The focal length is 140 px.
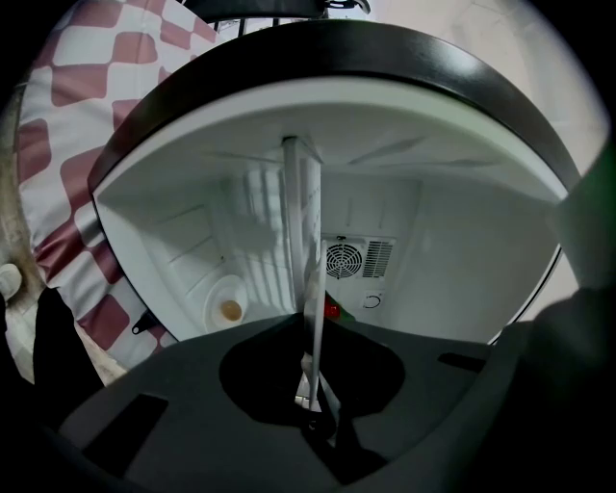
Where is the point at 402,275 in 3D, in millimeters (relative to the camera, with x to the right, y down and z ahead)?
(195, 64, 264)

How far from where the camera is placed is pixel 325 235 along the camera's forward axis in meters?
0.261

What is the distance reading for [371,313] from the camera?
0.344 meters

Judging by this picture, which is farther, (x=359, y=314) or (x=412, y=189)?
(x=359, y=314)

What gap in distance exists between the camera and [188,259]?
0.648 feet

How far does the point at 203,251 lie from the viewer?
23.2cm

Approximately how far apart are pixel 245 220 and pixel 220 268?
11.4 cm

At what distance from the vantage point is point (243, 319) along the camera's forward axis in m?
0.337

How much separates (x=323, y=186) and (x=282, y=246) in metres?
0.144

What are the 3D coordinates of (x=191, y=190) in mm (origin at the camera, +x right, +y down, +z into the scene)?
(-189, -89, 190)

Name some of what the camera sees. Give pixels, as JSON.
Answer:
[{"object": "red strawberry", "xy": [330, 310]}, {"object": "plate", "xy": [307, 278]}]

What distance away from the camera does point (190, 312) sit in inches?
7.70

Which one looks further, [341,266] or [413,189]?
[341,266]

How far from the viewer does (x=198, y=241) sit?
0.219 m

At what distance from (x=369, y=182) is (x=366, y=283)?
20.9 centimetres

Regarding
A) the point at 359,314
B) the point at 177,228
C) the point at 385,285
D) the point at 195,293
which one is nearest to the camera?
the point at 177,228

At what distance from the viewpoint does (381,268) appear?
0.913 feet

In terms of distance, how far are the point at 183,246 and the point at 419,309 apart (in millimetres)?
399
